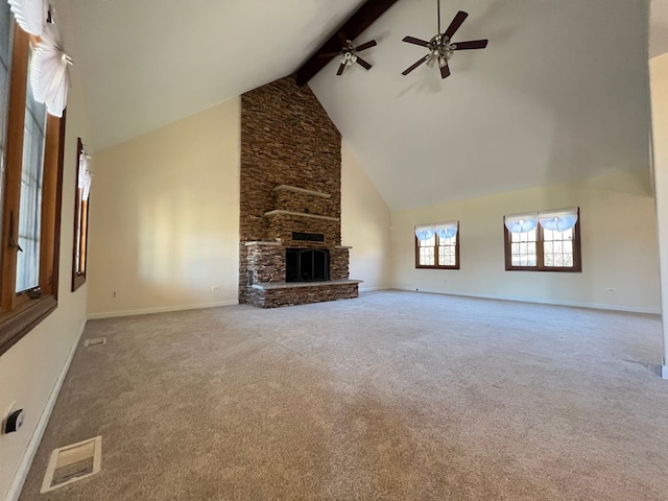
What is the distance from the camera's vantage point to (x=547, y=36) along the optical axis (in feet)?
13.0

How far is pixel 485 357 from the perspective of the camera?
2744 mm

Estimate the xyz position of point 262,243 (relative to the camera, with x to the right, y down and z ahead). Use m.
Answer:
(-1.54, -0.15, 5.91)

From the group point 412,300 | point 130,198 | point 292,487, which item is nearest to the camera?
point 292,487

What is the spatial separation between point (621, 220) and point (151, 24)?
7.94m

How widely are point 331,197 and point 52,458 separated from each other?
22.8 feet

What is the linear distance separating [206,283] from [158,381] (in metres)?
3.67

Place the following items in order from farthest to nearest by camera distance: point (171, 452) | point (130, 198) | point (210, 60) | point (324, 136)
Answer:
1. point (324, 136)
2. point (130, 198)
3. point (210, 60)
4. point (171, 452)

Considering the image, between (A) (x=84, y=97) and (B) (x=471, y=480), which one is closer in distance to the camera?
(B) (x=471, y=480)

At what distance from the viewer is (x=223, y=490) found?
117 cm

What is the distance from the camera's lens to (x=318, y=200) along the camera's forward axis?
7246mm

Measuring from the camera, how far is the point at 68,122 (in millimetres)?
2430

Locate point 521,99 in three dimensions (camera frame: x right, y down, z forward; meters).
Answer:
(3.30, -2.66, 4.83)

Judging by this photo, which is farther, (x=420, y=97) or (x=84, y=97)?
(x=420, y=97)

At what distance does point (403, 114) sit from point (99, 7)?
18.0 feet

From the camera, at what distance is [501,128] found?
546 centimetres

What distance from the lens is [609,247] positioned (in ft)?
17.8

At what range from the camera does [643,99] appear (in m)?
4.13

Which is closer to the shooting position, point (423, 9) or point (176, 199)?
point (423, 9)

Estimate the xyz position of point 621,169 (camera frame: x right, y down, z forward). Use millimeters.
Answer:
(5469, -1538, 5215)

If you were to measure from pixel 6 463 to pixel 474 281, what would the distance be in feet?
26.3

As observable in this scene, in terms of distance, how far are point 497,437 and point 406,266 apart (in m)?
7.49

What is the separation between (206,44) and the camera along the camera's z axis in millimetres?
3428
